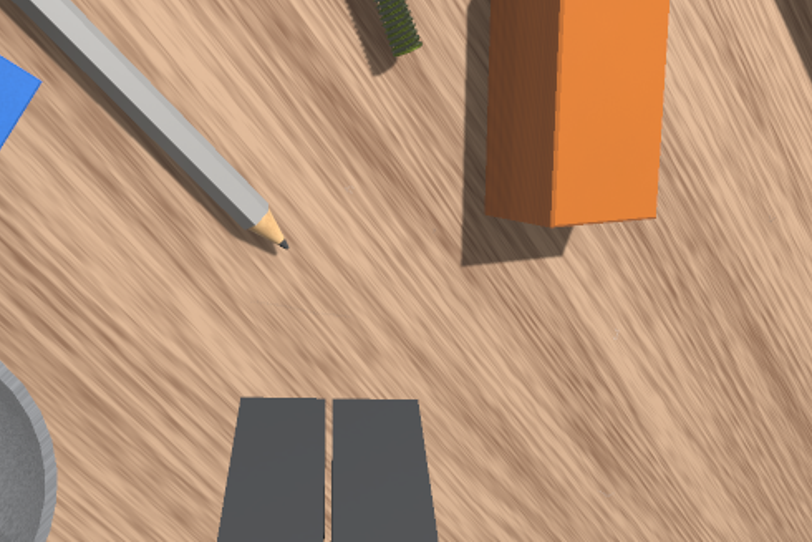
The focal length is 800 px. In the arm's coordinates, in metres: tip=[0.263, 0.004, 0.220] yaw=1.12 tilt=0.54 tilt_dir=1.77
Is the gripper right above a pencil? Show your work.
Pencil: pixel (125, 85)
Where the gripper would land: (122, 263)
Error right in the picture ~ 0.001 m
Error up in the picture ~ 0.049 m
Picture right, in the arm's axes = (cos(yaw), sin(yaw)) = (cos(1.12), sin(1.12)) = (0.436, 0.900)
Picture up, in the arm's axes = (-sin(yaw), cos(yaw)) = (-0.900, 0.436)
Move = error right * picture right + error up * picture up = 0.001 * (0.436, 0.900) + 0.049 * (-0.900, 0.436) = (-0.044, 0.022) m
Goal = tip + move = (0.263, 0.004) + (-0.044, 0.022) = (0.219, 0.026) m
Distance to move = sqrt((-0.044)**2 + 0.022**2) = 0.049 m
Lined up (within 0.02 m)? 0.049 >= 0.02, so no
